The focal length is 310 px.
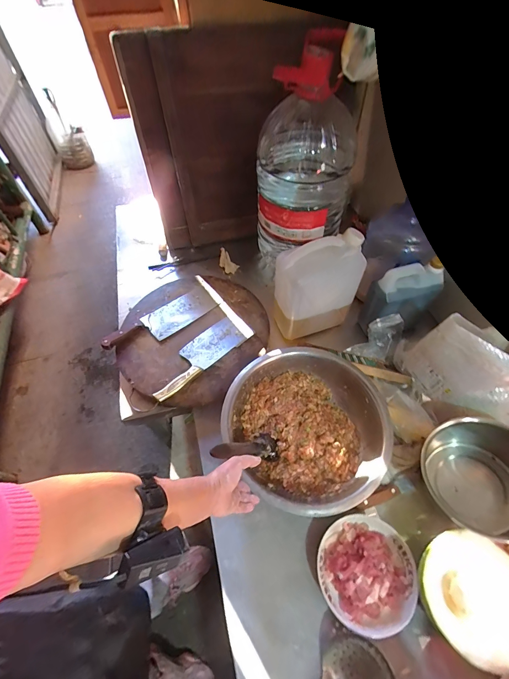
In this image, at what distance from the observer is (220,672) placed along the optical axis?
0.90 meters

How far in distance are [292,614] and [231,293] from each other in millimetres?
732

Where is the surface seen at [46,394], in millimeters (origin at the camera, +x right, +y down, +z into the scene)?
(-920, 243, 1377)

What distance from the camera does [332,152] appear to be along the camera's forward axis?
28.47 inches

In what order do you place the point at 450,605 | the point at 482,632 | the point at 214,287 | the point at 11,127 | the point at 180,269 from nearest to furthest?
the point at 482,632 < the point at 450,605 < the point at 214,287 < the point at 180,269 < the point at 11,127

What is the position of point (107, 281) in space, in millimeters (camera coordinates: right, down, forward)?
(-784, -307, 1660)

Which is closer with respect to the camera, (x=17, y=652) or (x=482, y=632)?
(x=17, y=652)

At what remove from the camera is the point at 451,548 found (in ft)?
1.74

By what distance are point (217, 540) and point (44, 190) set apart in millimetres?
2339

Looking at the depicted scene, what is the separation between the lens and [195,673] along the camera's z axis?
831mm

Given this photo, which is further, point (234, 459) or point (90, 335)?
point (90, 335)

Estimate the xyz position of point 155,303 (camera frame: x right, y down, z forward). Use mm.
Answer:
(-281, -101, 883)

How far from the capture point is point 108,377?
4.670 feet

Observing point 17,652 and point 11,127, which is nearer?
point 17,652

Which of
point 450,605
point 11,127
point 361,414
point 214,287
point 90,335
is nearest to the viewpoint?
point 450,605

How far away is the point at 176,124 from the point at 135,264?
1.431ft

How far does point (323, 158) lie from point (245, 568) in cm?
90.4

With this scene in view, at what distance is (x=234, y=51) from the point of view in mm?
776

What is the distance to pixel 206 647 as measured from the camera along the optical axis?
35.89 inches

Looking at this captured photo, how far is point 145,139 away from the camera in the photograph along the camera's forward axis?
0.89 metres

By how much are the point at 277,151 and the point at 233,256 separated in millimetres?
368

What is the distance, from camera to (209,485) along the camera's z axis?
1.468ft

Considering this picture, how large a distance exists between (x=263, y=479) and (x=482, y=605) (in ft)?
1.31
